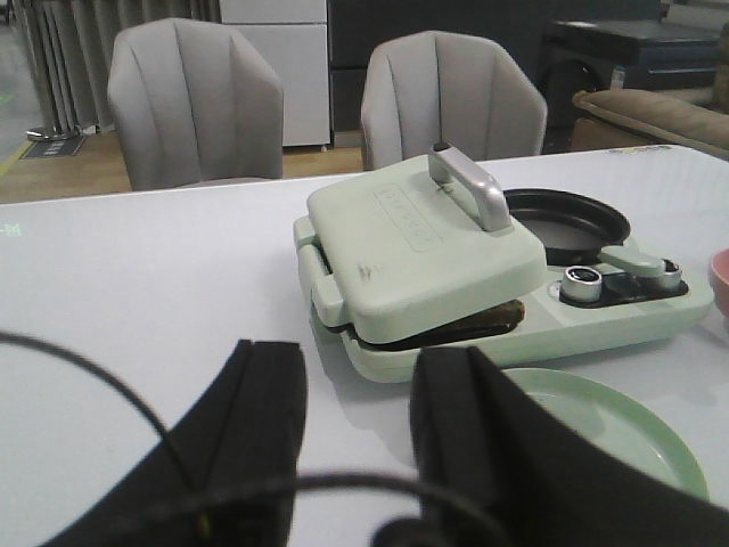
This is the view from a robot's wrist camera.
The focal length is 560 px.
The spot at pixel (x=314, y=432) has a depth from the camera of 0.442 m.
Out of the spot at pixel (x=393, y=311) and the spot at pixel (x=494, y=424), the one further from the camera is the spot at pixel (x=393, y=311).
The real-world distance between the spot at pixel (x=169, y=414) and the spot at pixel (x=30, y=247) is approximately 0.395 m.
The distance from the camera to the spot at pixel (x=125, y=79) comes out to 1.507 m.
